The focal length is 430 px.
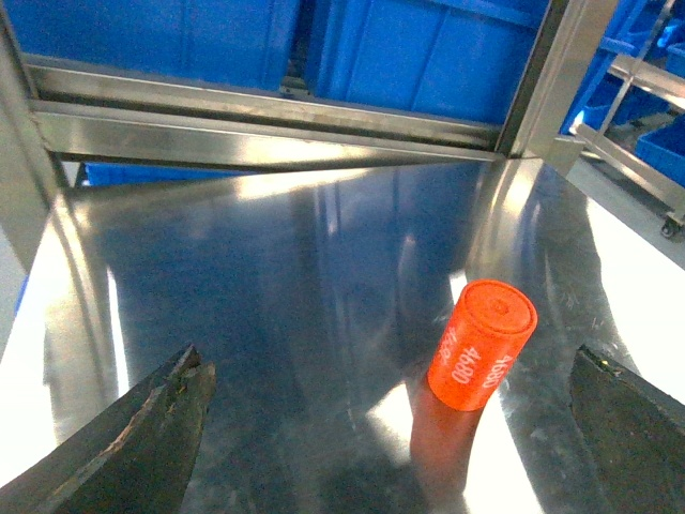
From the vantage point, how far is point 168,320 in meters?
0.327

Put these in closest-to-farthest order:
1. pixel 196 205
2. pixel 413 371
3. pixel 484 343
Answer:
pixel 484 343, pixel 413 371, pixel 196 205

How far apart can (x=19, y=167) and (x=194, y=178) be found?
16.4cm

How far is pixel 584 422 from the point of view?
0.096m

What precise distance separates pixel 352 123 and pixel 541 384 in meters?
0.391

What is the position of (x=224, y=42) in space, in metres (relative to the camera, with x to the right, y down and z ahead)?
(-0.157, -0.282, 0.536)

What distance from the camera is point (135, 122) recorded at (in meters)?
0.439

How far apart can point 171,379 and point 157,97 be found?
1.544ft

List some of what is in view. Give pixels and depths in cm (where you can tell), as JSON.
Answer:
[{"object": "orange capacitor", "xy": [481, 346], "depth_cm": 25.4}, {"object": "shiny table", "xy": [267, 278]}]

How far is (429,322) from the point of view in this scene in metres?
0.356

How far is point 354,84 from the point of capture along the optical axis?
568mm

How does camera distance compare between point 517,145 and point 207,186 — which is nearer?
point 207,186

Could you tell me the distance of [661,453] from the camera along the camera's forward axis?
0.074 m

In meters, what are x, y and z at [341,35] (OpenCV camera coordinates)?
(-0.009, -0.282, 0.521)

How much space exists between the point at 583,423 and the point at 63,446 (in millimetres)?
104

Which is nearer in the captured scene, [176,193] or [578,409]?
[578,409]

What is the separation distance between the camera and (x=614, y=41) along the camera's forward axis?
2.057 feet

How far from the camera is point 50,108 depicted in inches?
16.16
